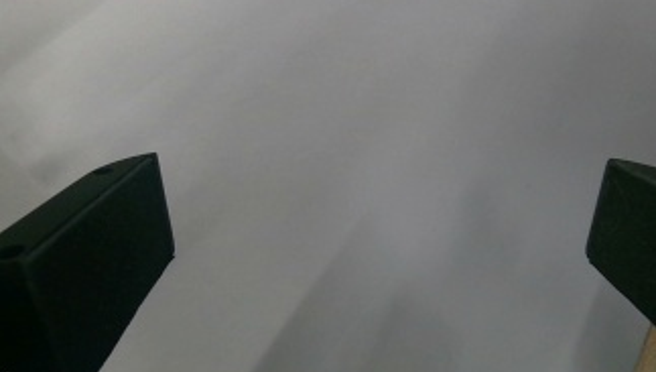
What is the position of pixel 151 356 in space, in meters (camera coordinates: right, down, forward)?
(-0.055, 0.053, 0.140)

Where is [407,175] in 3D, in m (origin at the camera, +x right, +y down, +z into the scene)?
(0.030, -0.004, 0.164)

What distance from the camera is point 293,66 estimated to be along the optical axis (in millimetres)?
203

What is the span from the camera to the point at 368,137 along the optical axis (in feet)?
0.58

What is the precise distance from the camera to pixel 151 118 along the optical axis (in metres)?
0.20

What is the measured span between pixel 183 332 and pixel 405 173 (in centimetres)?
9.3

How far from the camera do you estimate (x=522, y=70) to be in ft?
0.61

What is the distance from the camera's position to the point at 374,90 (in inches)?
7.43

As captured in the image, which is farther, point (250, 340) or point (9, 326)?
point (250, 340)

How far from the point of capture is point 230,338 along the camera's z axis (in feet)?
0.46

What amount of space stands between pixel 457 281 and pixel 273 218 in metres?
0.07

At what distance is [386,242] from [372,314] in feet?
0.08

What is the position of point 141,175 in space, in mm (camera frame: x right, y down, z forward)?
(-37, -2, 89)

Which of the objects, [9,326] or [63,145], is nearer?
[9,326]

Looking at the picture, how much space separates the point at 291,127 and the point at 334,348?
0.09 m

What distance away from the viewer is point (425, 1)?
21.8 centimetres

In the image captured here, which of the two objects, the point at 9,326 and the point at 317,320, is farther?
the point at 317,320

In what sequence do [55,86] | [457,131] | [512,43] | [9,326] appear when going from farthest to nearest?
[55,86]
[512,43]
[457,131]
[9,326]

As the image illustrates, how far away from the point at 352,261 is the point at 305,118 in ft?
0.22

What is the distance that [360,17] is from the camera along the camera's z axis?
217mm

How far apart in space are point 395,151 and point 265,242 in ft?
0.20

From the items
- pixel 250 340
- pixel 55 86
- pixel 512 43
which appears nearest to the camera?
pixel 250 340

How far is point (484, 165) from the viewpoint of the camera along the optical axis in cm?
16.2
